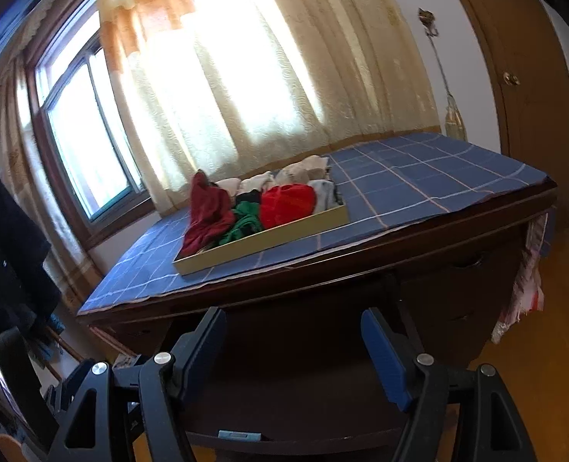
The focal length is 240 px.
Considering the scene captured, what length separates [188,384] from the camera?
0.199 feet

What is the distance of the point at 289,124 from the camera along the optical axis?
0.76 m

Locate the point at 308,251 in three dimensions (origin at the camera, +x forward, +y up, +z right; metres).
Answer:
(0.322, -0.028, 0.032)

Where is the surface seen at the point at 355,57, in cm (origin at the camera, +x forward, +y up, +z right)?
(60.2, 57.7, 22.2)

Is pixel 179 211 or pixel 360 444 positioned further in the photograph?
pixel 179 211

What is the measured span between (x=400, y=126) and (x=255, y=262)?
729 millimetres

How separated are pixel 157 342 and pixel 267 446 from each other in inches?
19.85

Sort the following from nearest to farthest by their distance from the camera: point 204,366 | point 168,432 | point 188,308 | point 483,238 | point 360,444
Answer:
point 168,432 < point 204,366 < point 360,444 < point 483,238 < point 188,308

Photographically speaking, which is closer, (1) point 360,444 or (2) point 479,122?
(1) point 360,444

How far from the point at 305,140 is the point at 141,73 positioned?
2.297 ft

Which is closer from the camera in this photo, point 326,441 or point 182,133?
point 326,441

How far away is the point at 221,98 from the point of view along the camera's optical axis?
2.321 feet

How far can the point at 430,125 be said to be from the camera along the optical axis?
0.70 metres

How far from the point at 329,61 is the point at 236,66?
0.30 meters

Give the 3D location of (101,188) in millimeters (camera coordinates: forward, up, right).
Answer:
(1072, 272, -1075)

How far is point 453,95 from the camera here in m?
0.63

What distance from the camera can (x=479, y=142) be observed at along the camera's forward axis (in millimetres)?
695

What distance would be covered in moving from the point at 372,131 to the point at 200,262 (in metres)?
0.71

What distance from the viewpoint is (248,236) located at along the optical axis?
360 mm

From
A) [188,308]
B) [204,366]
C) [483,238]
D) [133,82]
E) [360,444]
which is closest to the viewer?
[204,366]

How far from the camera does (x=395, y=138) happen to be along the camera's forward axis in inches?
29.05

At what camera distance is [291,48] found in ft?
1.98

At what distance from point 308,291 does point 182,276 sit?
232 mm
